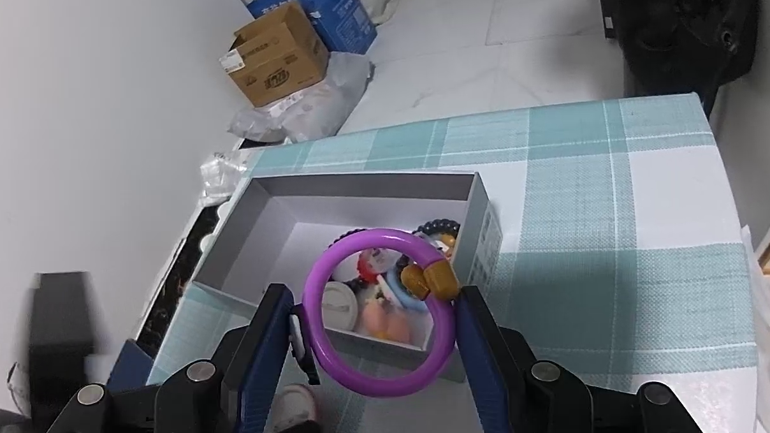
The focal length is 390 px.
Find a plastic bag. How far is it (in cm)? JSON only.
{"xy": [313, 112], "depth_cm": 107.8}
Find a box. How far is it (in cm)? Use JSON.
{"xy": [278, 55], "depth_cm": 106.3}
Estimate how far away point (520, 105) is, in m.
0.894
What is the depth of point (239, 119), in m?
1.198
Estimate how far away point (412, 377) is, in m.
0.107
